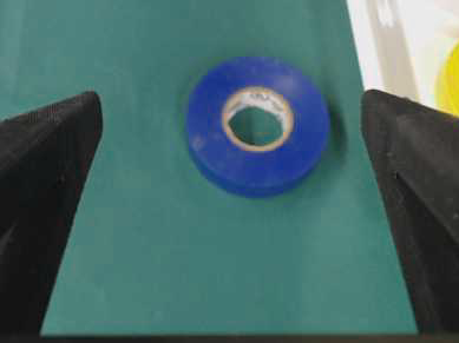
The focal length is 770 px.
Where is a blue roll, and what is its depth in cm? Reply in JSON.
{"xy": [249, 170], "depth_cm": 37.9}
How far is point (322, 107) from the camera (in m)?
0.398
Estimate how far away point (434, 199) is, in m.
0.111
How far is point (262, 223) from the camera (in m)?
0.384
